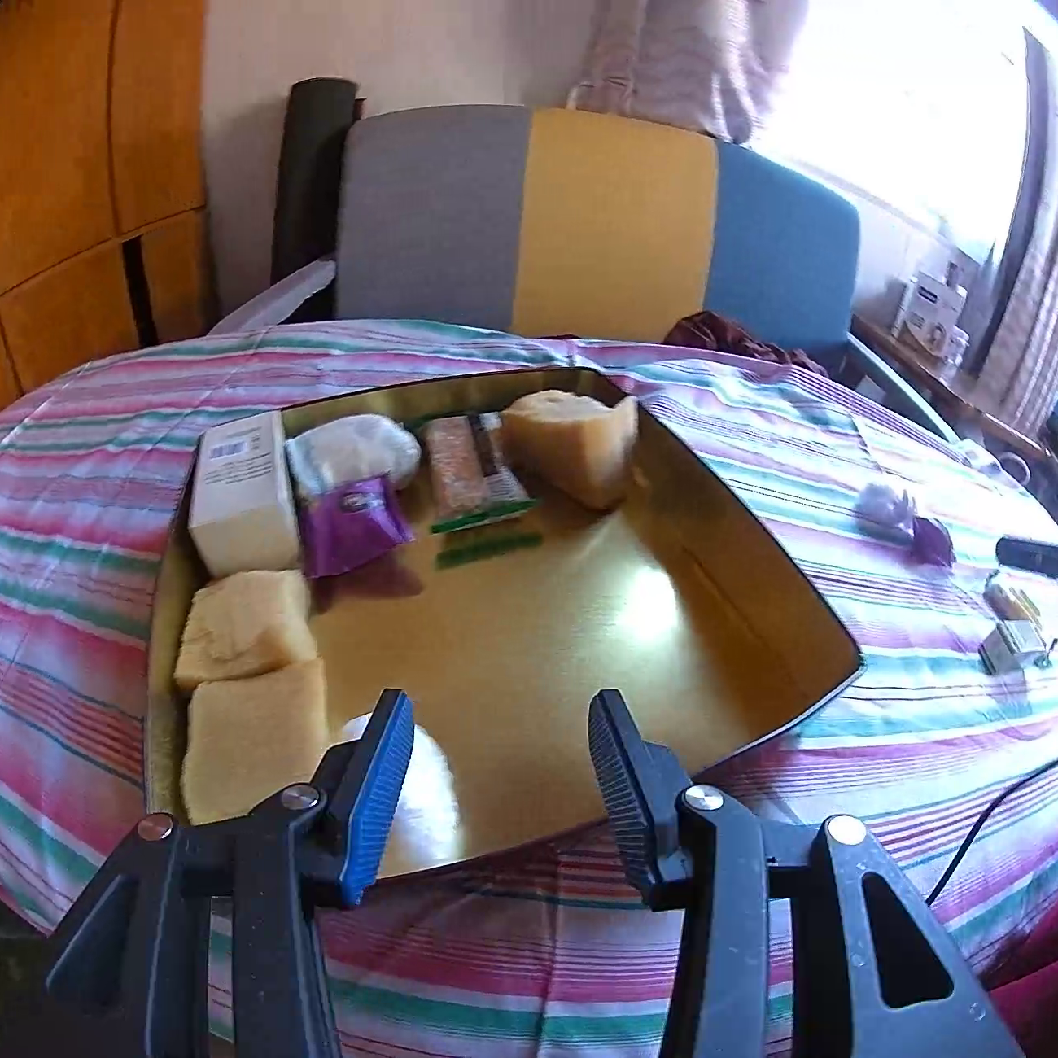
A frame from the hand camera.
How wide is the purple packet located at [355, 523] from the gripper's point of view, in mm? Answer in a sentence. A gripper closing on the purple packet located at [355, 523] needs an opening of about 55 millimetres.
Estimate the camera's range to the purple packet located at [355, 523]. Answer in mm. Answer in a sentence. The camera is separated from the purple packet located at [355, 523] by 248 millimetres.
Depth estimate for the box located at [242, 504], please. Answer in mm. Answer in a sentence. The box located at [242, 504] lies at roughly 219 millimetres from the camera.
